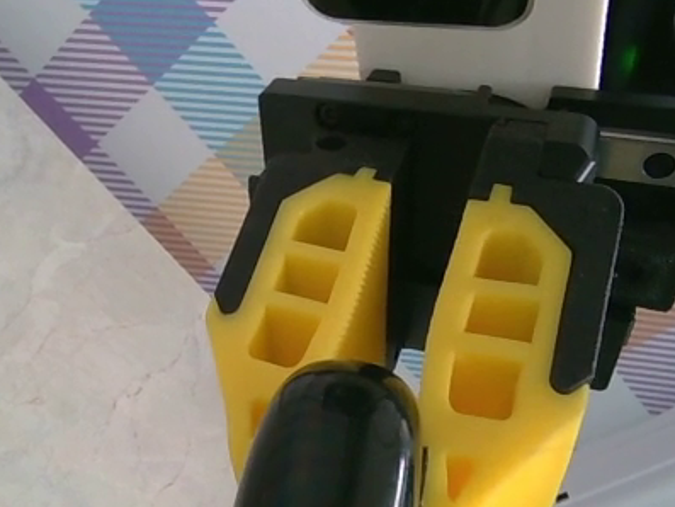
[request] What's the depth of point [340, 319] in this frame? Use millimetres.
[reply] About 113 millimetres
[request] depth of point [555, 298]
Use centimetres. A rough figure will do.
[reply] About 11 centimetres
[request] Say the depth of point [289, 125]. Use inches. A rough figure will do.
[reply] About 6 inches
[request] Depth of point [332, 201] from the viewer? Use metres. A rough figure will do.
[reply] About 0.13 metres
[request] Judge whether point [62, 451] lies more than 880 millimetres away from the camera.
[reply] No
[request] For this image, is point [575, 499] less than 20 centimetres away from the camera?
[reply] No
